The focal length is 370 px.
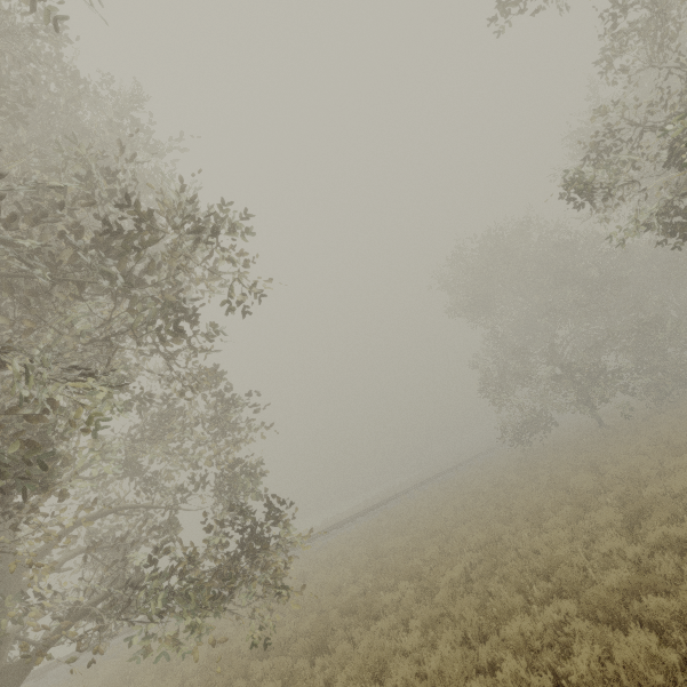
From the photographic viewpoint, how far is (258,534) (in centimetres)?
953

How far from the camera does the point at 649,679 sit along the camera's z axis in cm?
459

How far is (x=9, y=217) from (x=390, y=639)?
10549 mm

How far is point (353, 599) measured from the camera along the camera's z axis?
1089 centimetres

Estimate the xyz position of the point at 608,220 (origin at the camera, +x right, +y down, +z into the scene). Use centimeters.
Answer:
(646, -300, 873)

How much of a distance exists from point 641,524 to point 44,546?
14487 mm

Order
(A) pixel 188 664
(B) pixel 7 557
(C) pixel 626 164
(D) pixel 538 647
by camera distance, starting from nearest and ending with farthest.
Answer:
(D) pixel 538 647 → (C) pixel 626 164 → (B) pixel 7 557 → (A) pixel 188 664

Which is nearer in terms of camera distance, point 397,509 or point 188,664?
point 188,664

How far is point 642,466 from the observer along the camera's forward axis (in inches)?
502

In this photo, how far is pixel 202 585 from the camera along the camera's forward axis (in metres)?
8.13

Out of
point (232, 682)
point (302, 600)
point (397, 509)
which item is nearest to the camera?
point (232, 682)

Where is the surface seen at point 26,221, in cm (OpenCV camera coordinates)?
(-429, -166, 508)

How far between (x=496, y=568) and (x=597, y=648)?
204 inches

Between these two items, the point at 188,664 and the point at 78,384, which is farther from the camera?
the point at 188,664

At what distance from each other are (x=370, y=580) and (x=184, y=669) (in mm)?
6231

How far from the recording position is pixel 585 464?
17.6 metres

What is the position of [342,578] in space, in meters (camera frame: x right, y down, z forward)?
(-0.02, 9.29, 14.43)

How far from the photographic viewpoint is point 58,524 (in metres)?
6.07

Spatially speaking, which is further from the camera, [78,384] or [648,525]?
[648,525]

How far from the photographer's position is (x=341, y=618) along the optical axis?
35.6ft

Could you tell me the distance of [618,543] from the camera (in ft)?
25.4
